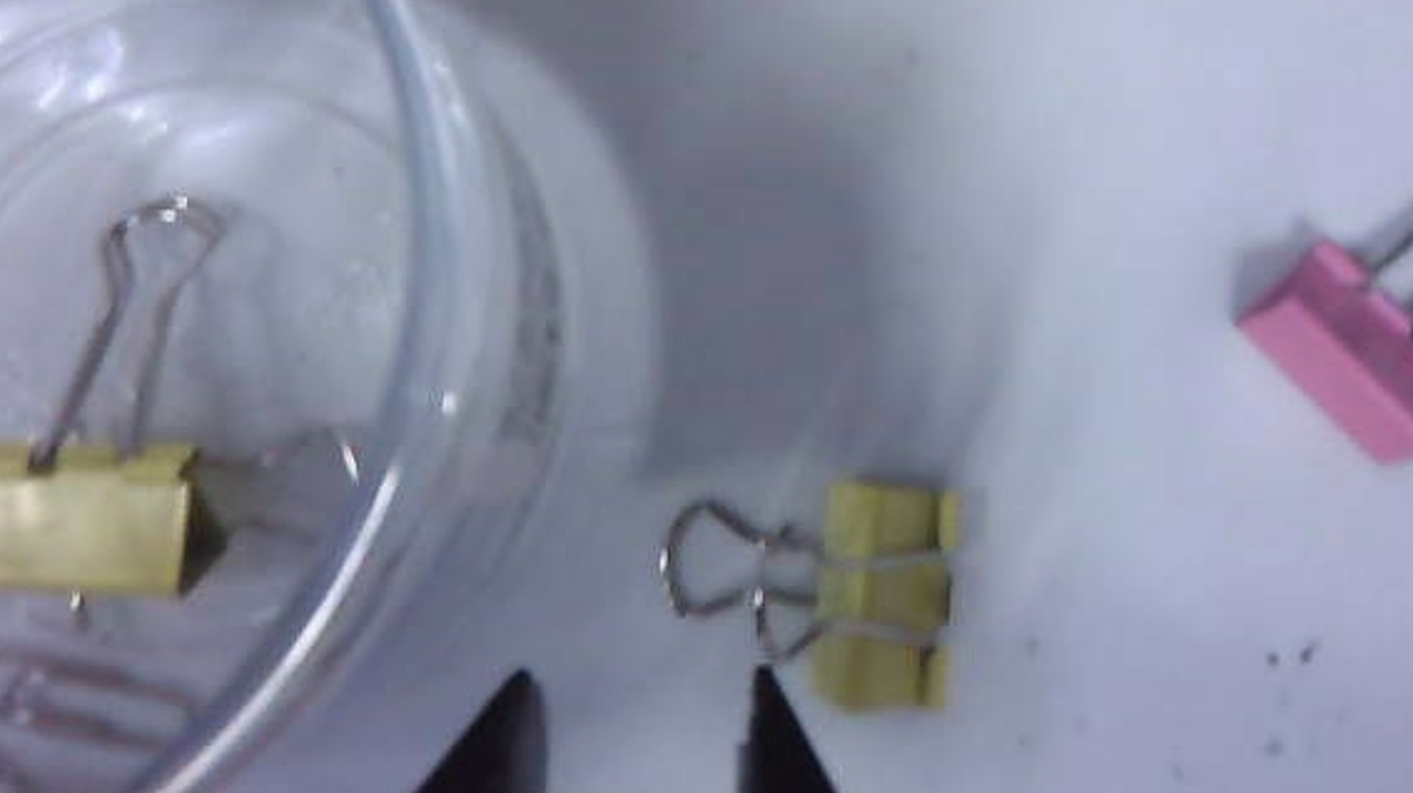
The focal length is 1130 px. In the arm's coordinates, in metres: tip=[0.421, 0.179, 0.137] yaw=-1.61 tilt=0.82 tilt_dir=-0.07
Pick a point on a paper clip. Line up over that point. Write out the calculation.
Paper clip: pixel (1369, 357)
Spot straight below the gripper: (675, 640)
Offset right in the image ≈ 0.087 m
Offset up in the image ≈ 0.036 m
Image right, in the arm's axes = (cos(yaw), sin(yaw)) = (cos(-1.61), sin(-1.61)) = (-0.039, -0.999)
Image up, in the arm's axes = (-sin(yaw), cos(yaw)) = (0.999, -0.039)
Move = offset right × image right + offset up × image up = 0.087 × (-0.039, -0.999) + 0.036 × (0.999, -0.039) = (0.033, -0.088) m
Goal = tip + move = (0.421, 0.179) + (0.033, -0.088) = (0.454, 0.091) m
Distance to move = √(0.033² + (-0.088)²) = 0.094 m
Lined up before moving (within 0.02 m)? 0.094 ≥ 0.02, so no
